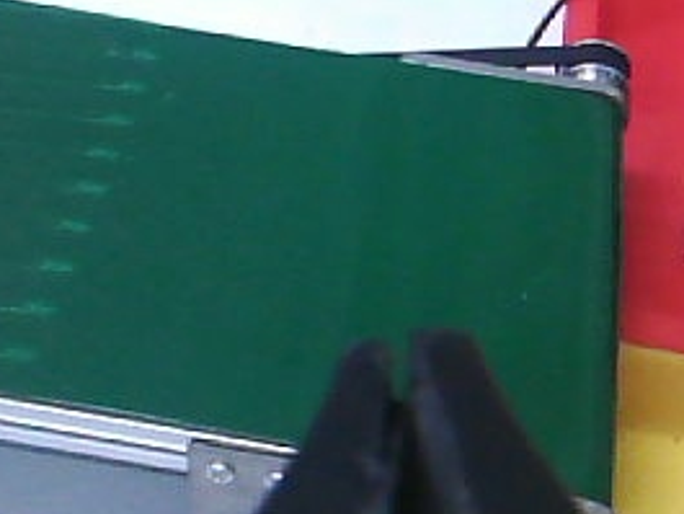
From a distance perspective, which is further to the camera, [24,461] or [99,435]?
[24,461]

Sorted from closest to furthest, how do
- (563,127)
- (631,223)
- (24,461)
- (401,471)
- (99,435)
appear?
(401,471) → (99,435) → (24,461) → (563,127) → (631,223)

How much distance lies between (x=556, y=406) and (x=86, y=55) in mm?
191

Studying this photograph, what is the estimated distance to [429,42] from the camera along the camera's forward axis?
53.5 centimetres

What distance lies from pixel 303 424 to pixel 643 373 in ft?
0.42

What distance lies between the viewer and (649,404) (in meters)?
0.42

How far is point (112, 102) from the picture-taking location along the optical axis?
408 millimetres

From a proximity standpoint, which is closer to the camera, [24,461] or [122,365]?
[122,365]

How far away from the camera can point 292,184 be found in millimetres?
392

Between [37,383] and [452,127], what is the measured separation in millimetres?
151

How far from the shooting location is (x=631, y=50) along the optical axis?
53.7 cm

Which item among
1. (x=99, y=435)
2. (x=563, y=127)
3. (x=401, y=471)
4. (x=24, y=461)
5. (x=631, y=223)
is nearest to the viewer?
(x=401, y=471)

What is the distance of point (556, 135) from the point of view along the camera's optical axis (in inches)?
16.14

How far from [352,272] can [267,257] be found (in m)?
0.03

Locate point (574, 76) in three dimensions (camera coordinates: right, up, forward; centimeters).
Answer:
(8.0, 6.1, 42.9)

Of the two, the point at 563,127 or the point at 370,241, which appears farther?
the point at 563,127

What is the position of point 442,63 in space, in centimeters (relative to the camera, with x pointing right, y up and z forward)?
(3.4, 6.5, 42.6)

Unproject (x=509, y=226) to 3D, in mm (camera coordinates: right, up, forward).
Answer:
(51, 9, 387)

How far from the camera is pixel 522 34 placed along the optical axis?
21.34 inches

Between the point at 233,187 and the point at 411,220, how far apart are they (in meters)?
0.06

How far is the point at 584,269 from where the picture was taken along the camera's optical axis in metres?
0.38

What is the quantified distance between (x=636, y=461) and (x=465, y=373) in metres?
0.33

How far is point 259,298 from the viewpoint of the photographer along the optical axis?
36.7cm
